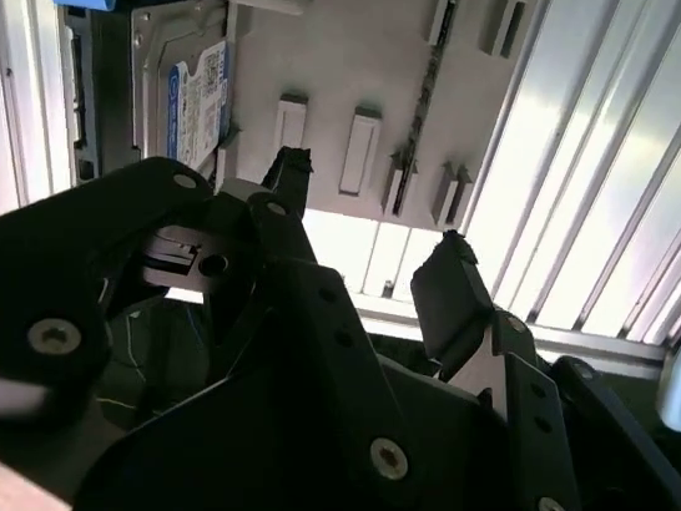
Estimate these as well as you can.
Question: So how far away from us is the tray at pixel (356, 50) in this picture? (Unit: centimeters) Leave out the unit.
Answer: 29.1

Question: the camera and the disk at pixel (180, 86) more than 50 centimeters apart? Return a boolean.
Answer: False

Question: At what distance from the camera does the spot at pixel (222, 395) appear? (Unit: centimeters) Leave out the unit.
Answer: 7.2

